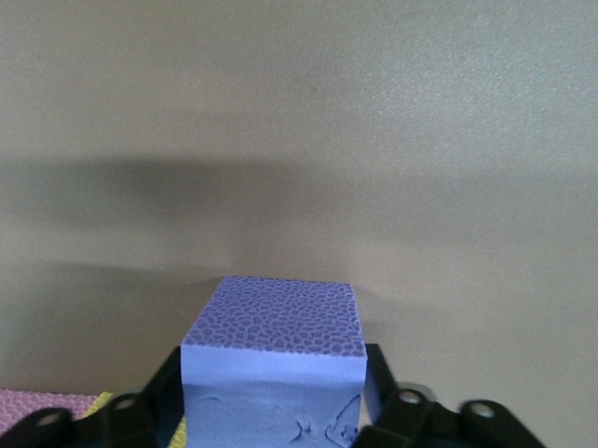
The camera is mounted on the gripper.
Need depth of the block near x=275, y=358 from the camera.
around 11.6 centimeters

